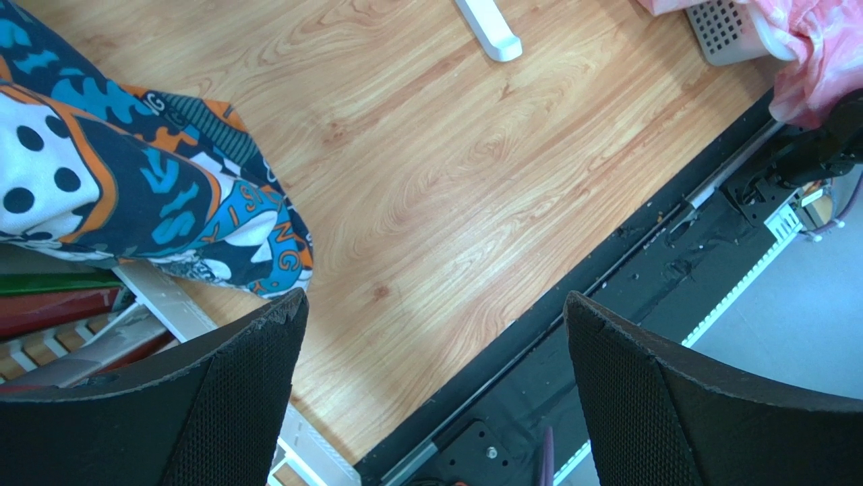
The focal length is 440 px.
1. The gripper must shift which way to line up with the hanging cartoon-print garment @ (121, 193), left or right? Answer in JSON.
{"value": "left"}
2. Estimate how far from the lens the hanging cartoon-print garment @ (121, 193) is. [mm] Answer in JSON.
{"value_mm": 203}
